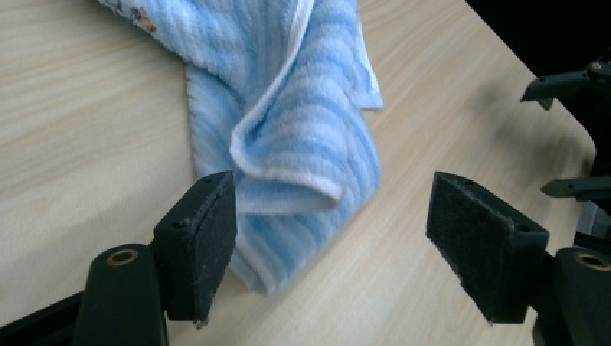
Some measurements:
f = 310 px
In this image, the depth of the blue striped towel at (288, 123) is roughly 12cm.
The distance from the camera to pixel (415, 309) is 18cm.
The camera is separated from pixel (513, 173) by 27cm.
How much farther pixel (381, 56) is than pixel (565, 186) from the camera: 4cm.
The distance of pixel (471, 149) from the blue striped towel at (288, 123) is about 20cm.
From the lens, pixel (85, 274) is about 13cm away.
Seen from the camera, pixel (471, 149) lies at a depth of 26cm.
